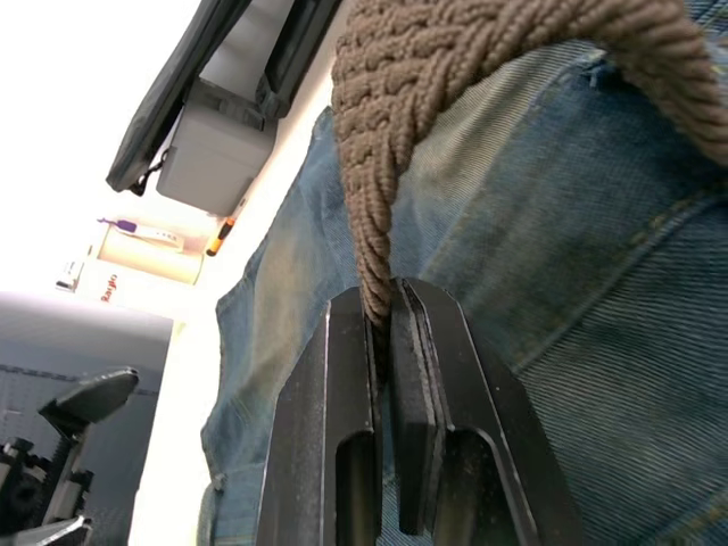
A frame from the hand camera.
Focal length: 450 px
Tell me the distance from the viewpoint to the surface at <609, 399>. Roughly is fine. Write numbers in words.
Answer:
Ten centimetres
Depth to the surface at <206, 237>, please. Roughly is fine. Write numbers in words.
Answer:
Eighty-eight centimetres
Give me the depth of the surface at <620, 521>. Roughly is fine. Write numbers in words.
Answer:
Nine centimetres
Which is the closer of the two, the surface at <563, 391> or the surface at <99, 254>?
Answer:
The surface at <563, 391>
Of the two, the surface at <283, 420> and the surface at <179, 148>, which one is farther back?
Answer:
The surface at <179, 148>
